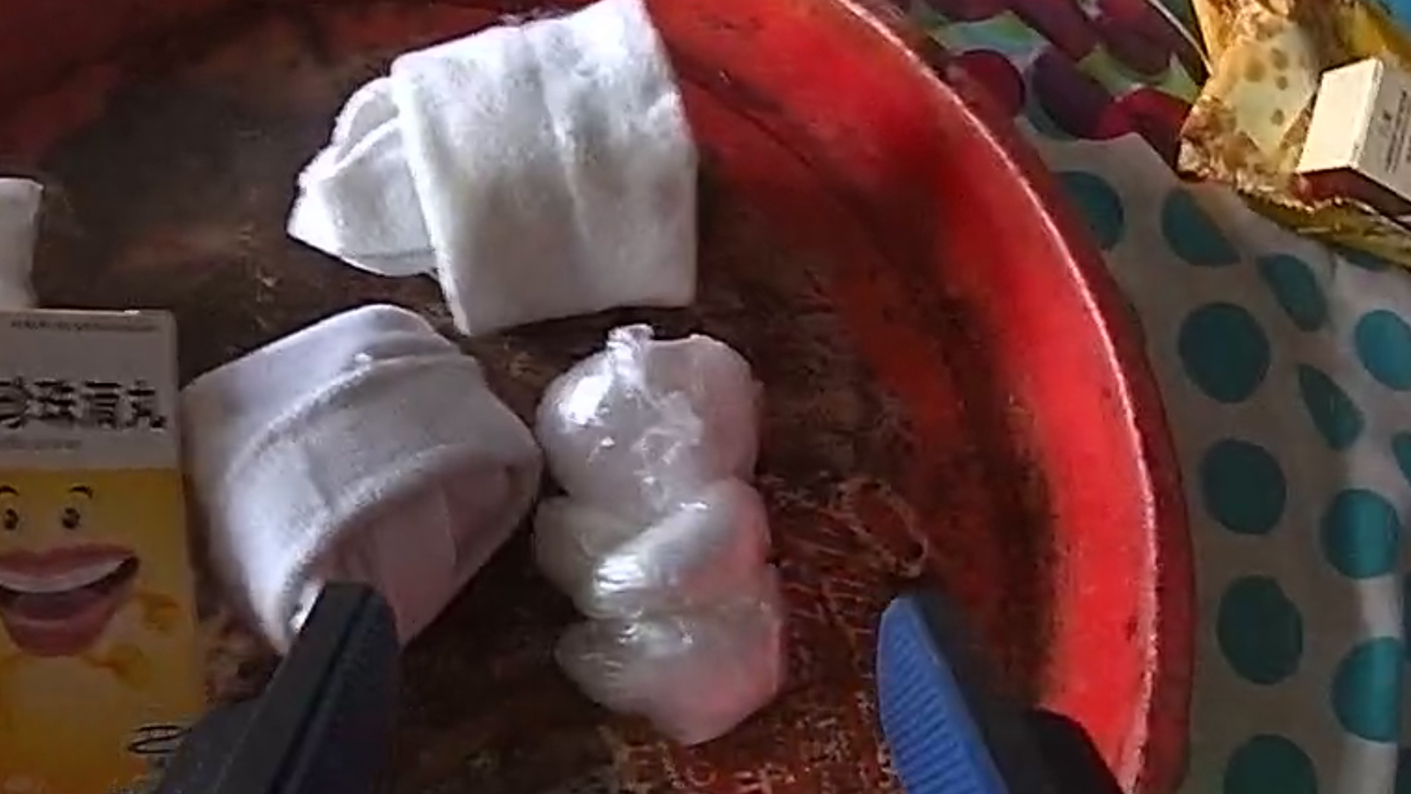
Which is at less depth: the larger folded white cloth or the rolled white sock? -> The rolled white sock
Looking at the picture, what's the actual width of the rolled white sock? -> 0.057 meters
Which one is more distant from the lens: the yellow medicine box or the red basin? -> The red basin
